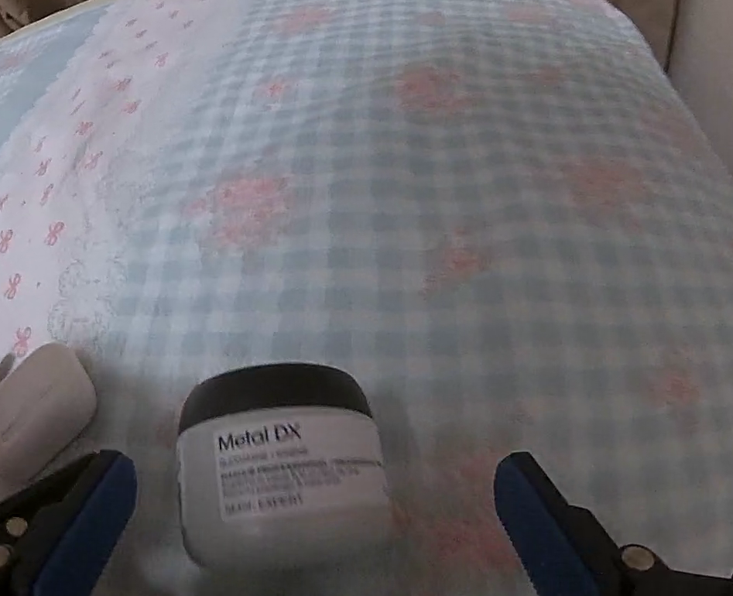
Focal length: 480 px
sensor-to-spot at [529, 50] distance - 26.9cm
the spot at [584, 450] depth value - 13.4cm
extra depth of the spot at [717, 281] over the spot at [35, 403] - 2.4cm
